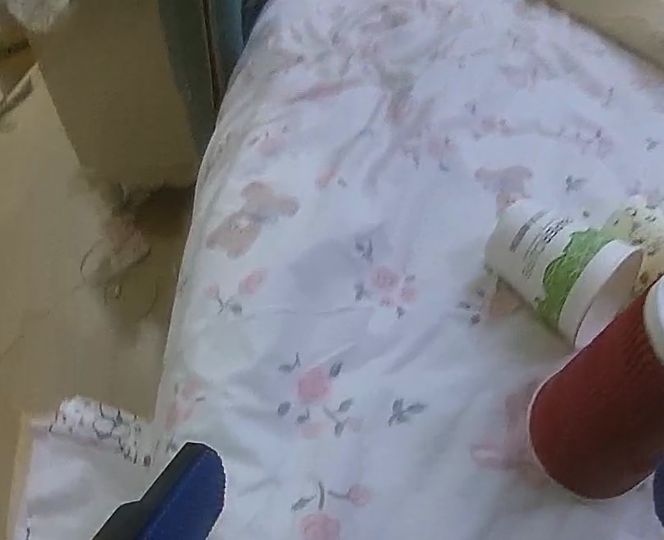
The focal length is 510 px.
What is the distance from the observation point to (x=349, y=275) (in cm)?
31.6

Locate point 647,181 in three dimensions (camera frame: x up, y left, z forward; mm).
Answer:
(85, -277, 385)

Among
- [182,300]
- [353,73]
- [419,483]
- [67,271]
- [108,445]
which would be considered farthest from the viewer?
[67,271]

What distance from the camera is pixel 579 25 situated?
561 mm

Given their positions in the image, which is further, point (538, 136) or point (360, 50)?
point (360, 50)

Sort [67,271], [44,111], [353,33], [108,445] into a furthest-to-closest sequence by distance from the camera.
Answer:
[44,111]
[67,271]
[108,445]
[353,33]

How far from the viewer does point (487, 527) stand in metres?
0.22

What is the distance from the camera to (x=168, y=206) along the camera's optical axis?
1046 mm

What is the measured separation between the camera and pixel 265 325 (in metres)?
0.28

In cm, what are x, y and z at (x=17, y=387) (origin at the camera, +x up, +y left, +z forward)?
(-20.4, 61.7, 82.1)

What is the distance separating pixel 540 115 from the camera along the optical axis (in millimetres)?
437

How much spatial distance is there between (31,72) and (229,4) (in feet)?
5.18

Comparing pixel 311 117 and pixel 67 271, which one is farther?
pixel 67 271

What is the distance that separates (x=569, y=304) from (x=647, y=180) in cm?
22.2

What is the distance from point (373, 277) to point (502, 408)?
0.12 m

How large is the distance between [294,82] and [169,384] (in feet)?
0.96

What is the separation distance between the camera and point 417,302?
1.028 ft

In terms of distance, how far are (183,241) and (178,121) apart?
0.888 feet

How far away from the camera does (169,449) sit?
251mm

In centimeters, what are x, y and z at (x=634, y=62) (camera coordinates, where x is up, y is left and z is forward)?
(26.7, -35.8, 50.9)

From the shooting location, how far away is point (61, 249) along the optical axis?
1.01 metres

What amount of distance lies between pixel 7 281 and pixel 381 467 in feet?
3.46

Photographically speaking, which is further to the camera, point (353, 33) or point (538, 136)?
point (353, 33)
